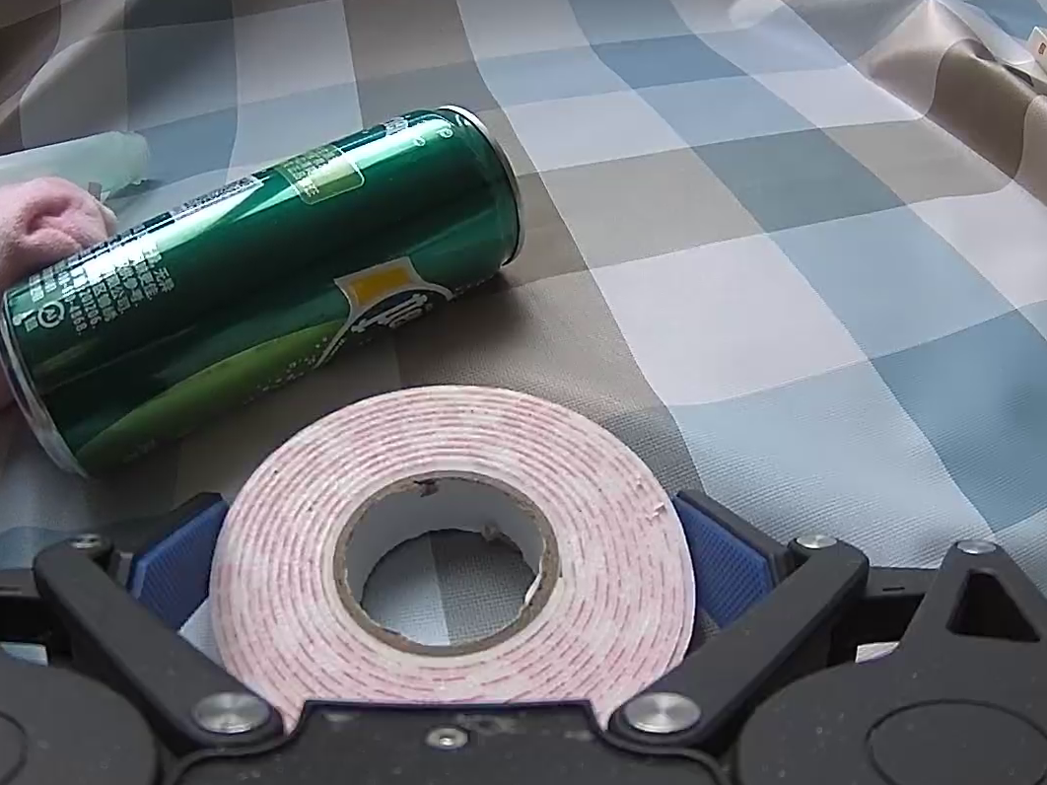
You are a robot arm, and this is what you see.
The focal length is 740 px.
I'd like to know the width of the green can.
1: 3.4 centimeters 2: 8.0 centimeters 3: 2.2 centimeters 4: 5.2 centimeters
4
